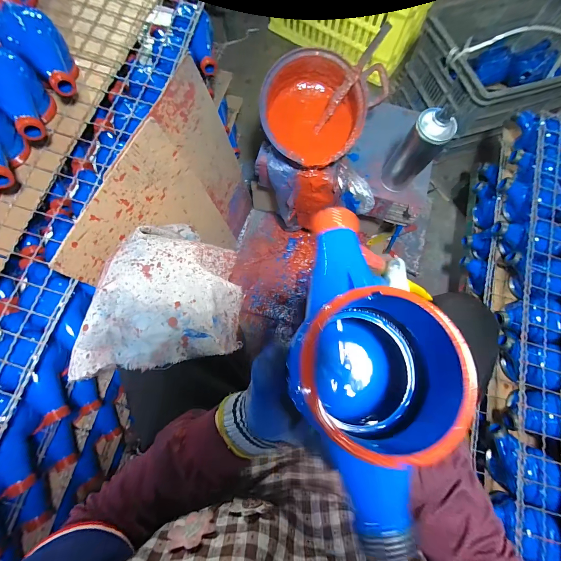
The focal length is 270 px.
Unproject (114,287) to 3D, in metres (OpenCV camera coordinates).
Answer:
(-0.219, 0.009, 0.359)

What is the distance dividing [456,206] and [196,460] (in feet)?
3.275

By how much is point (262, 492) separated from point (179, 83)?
0.606 metres

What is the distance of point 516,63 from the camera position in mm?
796

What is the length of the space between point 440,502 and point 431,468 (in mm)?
32

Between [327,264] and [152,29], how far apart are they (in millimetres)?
673

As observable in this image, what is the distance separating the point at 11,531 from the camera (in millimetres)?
414

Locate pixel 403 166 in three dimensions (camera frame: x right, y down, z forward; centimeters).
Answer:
(24.5, -22.5, 53.9)

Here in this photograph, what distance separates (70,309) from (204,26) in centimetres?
61.8

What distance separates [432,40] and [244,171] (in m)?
0.643

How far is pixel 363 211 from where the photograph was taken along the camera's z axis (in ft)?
1.912

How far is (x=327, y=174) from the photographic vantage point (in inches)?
22.85

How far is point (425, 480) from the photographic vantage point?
0.878 feet

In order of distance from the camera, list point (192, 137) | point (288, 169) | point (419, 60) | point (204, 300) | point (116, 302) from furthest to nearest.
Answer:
point (419, 60), point (288, 169), point (192, 137), point (204, 300), point (116, 302)

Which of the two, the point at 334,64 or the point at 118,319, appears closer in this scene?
the point at 118,319

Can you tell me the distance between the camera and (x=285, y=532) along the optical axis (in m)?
0.230

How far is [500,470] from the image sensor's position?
1.661ft

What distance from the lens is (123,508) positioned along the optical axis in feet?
0.820

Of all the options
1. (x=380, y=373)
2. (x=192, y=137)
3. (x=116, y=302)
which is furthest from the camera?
(x=192, y=137)

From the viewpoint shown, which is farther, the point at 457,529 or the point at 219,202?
the point at 219,202

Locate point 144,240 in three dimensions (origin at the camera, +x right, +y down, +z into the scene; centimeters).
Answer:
(-18.7, -5.4, 37.3)

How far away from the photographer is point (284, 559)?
8.47 inches

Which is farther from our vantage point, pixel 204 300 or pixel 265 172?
pixel 265 172
